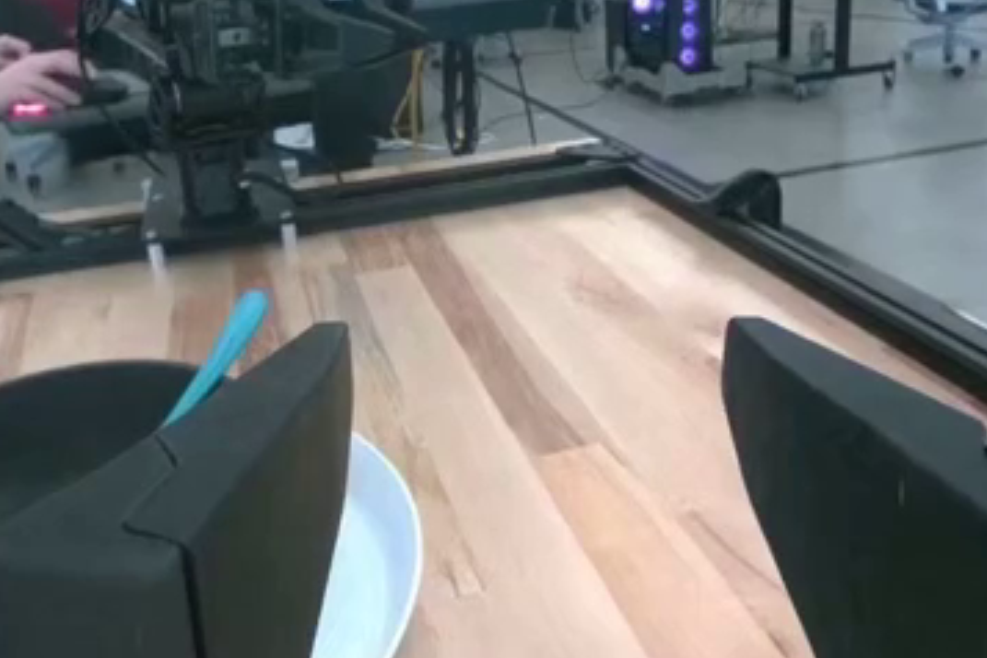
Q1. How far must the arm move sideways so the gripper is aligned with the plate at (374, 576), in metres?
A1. It comes to 0.042 metres to the left.

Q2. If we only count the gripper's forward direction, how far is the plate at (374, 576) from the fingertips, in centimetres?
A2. Around 18.0 centimetres to go.

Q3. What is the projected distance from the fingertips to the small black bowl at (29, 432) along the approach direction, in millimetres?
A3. 210 millimetres in the pointing direction.

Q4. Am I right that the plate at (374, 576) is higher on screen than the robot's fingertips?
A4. No.

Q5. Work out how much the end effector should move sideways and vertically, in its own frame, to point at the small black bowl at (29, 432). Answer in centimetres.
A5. It's 18.3 centimetres to the left and 16.0 centimetres down in the gripper's frame.

